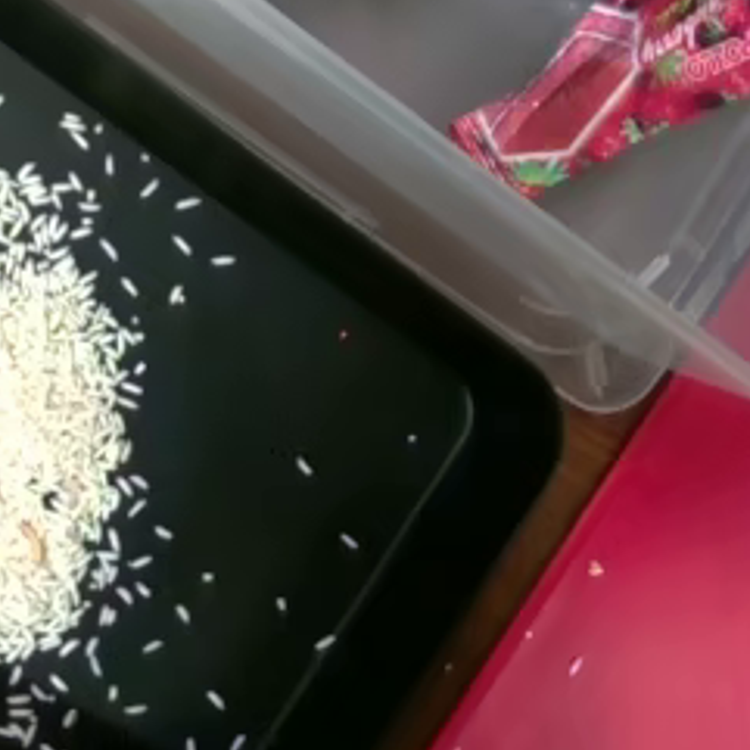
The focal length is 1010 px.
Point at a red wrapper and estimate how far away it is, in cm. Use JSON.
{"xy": [698, 32], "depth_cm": 31.9}
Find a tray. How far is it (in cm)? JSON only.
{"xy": [325, 375], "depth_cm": 31.2}
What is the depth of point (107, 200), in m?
0.289
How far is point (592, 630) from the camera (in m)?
0.346
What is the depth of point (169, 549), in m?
0.302
